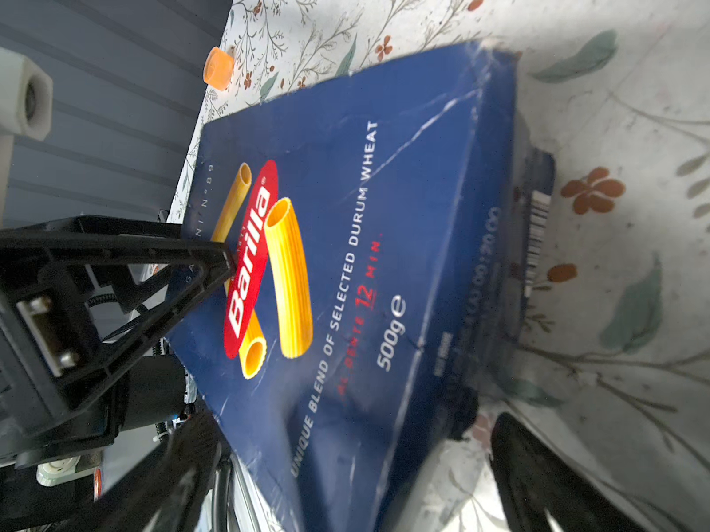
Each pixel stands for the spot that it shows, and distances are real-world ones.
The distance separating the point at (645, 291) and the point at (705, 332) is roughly 1.6 cm.
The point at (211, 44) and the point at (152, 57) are 8.1 cm apart.
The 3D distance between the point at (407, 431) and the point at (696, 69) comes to 13.6 cm.
